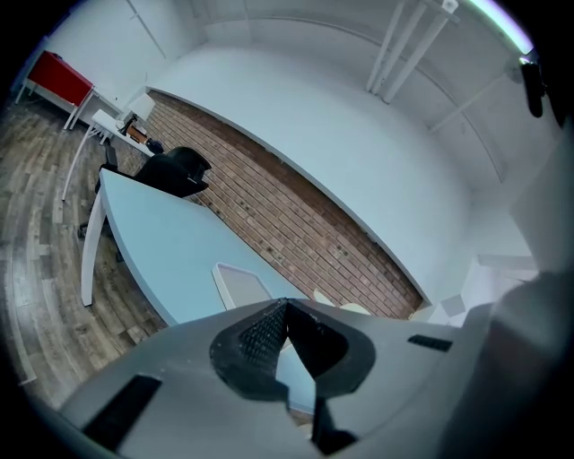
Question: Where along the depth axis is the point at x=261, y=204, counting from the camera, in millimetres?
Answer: 1066 mm

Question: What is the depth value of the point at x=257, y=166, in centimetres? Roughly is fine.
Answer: 109 cm

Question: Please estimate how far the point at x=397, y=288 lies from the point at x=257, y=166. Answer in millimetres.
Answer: 1701 mm

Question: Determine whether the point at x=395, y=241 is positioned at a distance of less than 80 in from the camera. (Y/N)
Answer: Y

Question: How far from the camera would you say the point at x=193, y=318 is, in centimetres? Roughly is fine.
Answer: 22 cm

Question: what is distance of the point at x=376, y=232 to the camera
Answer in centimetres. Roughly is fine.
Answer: 91 cm

